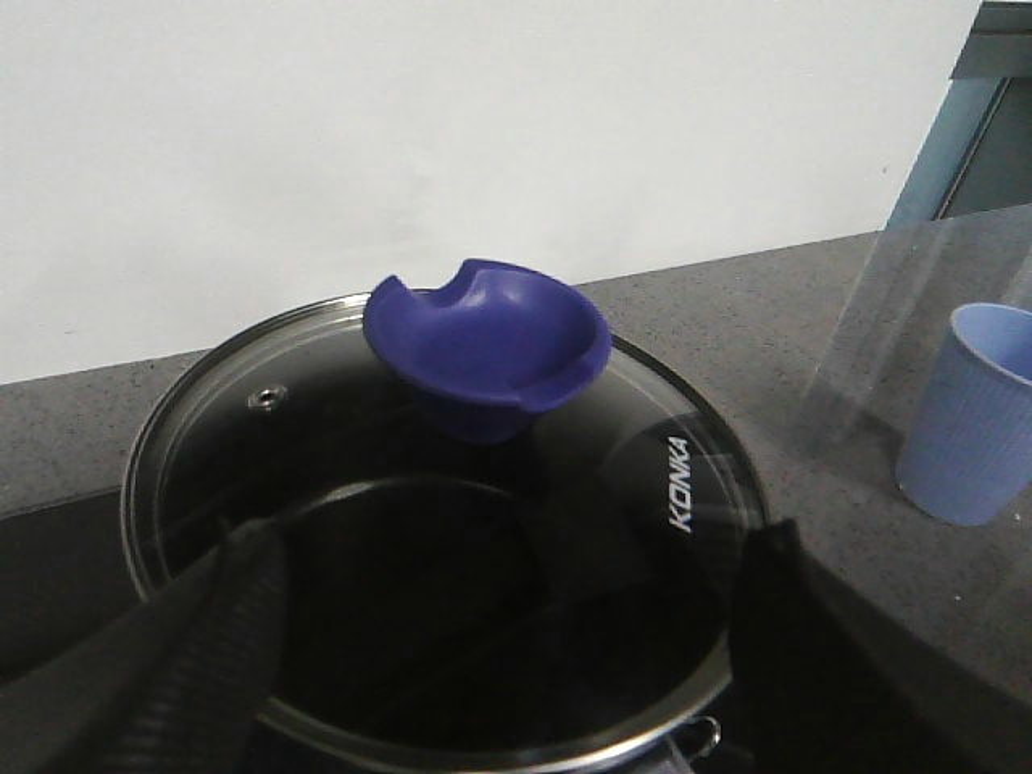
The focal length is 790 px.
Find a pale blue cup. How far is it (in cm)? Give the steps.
Pixel: (965, 458)
Edge pixels: (964, 305), (964, 524)
Span in pixels = 524 - 305 = 219 px
True span ≈ 12.2 cm
Depth = focal length · true span / span in pixels = 790 · 12.2 / 219 = 44.0 cm
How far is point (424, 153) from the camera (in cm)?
46.6
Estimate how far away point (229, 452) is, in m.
0.206
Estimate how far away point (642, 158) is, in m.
0.562
